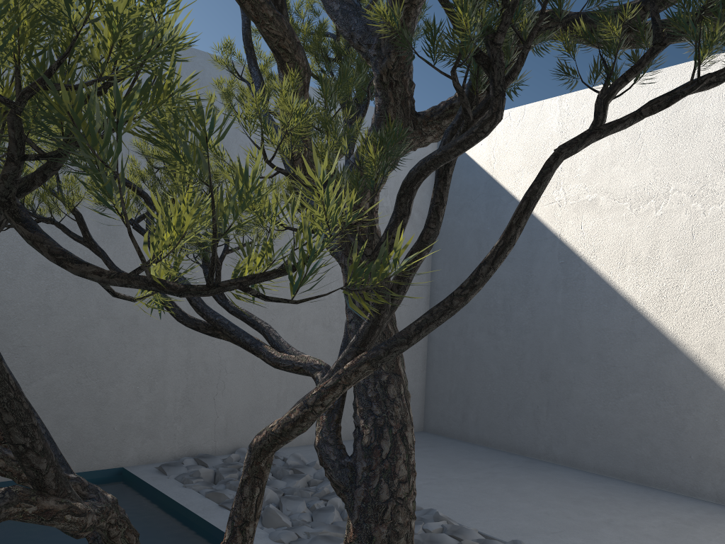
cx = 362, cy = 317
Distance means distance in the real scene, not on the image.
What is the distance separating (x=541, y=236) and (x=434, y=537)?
8.89 ft

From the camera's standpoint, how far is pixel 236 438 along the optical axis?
448 centimetres

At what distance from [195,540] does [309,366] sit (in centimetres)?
176

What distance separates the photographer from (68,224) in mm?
3711

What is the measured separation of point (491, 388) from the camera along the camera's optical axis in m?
5.13

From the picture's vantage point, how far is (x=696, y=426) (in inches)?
153

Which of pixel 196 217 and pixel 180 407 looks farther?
pixel 180 407

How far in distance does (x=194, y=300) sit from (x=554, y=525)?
2428mm

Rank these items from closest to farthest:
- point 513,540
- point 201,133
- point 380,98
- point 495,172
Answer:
point 201,133 < point 380,98 < point 513,540 < point 495,172

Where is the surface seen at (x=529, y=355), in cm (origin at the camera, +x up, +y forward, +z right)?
(-29, 485, 130)

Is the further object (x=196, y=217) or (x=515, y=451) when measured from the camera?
(x=515, y=451)

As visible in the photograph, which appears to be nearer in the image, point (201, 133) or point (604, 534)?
point (201, 133)

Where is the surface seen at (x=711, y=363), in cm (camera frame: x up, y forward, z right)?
(-28, 384, 214)

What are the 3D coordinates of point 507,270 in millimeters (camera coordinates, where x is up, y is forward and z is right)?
(380, 5037, 1165)

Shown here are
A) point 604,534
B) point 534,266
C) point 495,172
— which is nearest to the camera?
point 604,534

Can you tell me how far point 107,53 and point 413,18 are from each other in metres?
1.07

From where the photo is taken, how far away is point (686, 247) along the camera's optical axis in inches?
157

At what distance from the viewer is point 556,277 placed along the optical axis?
4688mm

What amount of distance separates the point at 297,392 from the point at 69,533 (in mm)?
4045

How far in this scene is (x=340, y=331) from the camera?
5.04 meters

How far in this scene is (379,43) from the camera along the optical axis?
1.25 metres

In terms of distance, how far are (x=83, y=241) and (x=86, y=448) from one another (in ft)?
8.26

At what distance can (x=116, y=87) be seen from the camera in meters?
0.28
